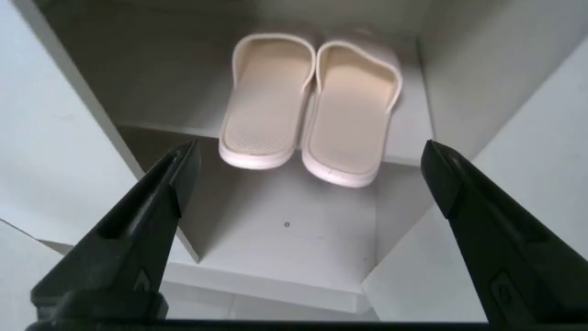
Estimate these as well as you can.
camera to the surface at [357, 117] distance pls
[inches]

roughly 11.0 in

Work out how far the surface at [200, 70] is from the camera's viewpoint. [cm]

roughly 32.8 cm

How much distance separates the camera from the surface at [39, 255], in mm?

roughly 571 mm

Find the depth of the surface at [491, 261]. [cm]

roughly 8.5 cm

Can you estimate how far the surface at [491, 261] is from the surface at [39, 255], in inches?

roughly 29.1 in

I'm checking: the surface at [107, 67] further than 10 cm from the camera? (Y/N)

Y

